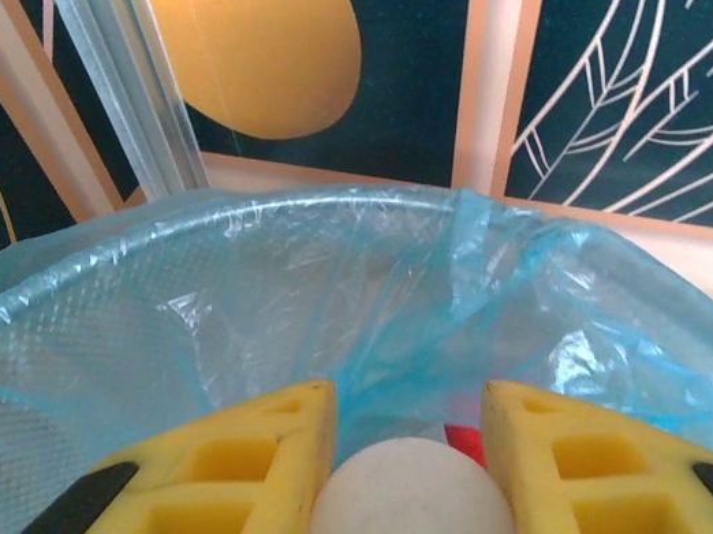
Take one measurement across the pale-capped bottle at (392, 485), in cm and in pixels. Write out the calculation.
True size ≈ 2.3 cm
Endpoints: (327, 485), (497, 485)
Apparent size = 497 - 327 = 170 px
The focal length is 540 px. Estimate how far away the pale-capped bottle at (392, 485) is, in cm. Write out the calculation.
Distance from the camera = focal length · true size / apparent size = 540 · 2.3 / 170 = 7.3 cm
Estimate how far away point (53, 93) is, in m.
0.344
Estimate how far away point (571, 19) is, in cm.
31.3
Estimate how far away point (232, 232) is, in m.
0.197
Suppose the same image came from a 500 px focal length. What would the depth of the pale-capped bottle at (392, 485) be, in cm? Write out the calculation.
Distance from the camera = focal length · true size / apparent size = 500 · 2.3 / 170 = 6.8 cm
